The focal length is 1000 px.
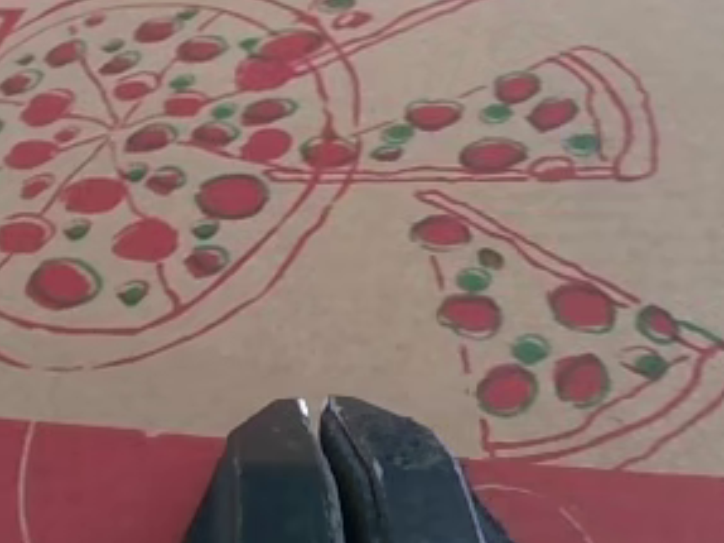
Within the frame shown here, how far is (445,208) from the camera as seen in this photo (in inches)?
5.14

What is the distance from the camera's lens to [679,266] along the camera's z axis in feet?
0.390

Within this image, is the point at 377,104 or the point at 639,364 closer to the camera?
the point at 639,364

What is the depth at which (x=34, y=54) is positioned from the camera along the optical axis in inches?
6.76

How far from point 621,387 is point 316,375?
3.2cm

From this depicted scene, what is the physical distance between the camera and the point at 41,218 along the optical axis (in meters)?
0.140

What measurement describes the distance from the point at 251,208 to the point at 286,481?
6.5cm

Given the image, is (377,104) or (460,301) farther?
(377,104)

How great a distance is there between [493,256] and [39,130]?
0.254ft

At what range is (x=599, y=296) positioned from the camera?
117 millimetres

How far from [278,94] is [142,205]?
29 mm

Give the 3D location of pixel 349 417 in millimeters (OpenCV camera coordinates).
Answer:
(-1, 13, 91)

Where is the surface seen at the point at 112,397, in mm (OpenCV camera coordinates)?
(-29, 15, 113)

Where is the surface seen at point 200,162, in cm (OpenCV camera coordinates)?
(-2.3, -1.6, 14.5)

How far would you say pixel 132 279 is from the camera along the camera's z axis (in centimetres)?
12.8

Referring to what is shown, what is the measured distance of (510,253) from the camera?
123 millimetres

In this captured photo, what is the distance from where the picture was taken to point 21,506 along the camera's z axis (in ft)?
0.342

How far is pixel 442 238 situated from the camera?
12.7cm
